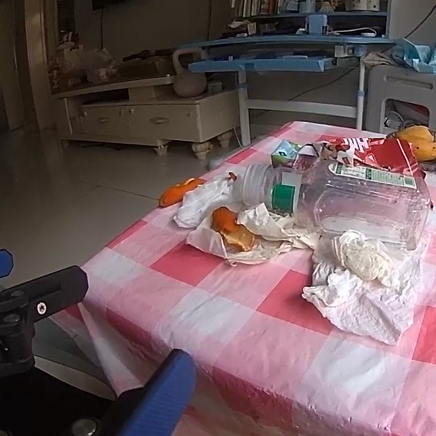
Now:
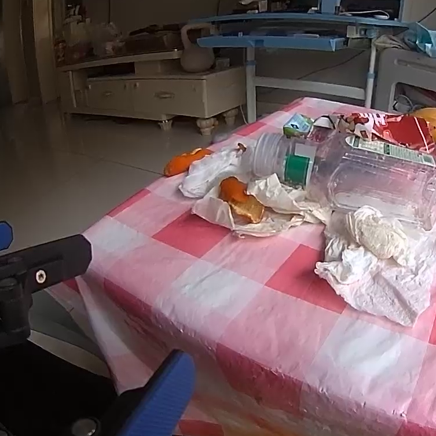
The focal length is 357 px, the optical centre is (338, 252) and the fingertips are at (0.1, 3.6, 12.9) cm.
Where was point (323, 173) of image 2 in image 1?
[308, 200]
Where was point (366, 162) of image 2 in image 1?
[349, 188]
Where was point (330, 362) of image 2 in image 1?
[318, 381]
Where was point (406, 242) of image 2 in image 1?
[390, 263]
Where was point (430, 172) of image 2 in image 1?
[411, 194]
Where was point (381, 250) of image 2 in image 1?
[366, 273]
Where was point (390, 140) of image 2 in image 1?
[372, 164]
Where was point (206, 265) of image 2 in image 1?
[201, 293]
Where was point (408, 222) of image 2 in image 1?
[393, 243]
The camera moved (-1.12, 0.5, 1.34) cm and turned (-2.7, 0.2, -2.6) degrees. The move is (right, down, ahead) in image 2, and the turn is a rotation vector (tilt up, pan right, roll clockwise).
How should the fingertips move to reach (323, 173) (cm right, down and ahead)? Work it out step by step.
Same point in image 1: (308, 200)
Lens distortion: too large to triangulate
Estimated depth ≈ 28.2 cm
Right of the camera = (x − centre x) × depth ÷ focal length = (323 − 338) × 28.2 ÷ 357 = -1.2 cm
Down from the camera = (y − centre y) × depth ÷ focal length = (173 − 252) × 28.2 ÷ 357 = -6.2 cm
From the fingertips = (right, down, depth) − fingertips = (-1.2, -6.2, 28.2) − (0.1, 3.6, 12.9) = (-1.3, -9.8, 15.3) cm
Between the fingers? no
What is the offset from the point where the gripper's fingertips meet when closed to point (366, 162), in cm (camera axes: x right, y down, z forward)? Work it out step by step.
Same point in image 1: (349, 188)
Lens distortion: small
With the camera's turn undone = (349, 188) rotated by (2.7, -0.2, 2.6) degrees = (351, 171)
Disparity in x = 351 − 366 = -15 px
Pixels from centre = 351 − 338 = 13 px
Depth = (focal length × move right − pixels from centre × move ahead) ÷ disparity = (357 × (-1.12) − 13 × 1.34) ÷ (-15) = (-399.84 − 17.42) ÷ (-15) = -417.26 ÷ (-15) = 27.8 cm
Right of the camera ≈ 2.2 cm
Down from the camera ≈ -7.2 cm
From the fingertips = (right, down, depth) − fingertips = (2.2, -7.2, 27.8) − (0.1, 3.6, 12.9) = (2.1, -10.8, 14.9) cm
Between the fingers? no
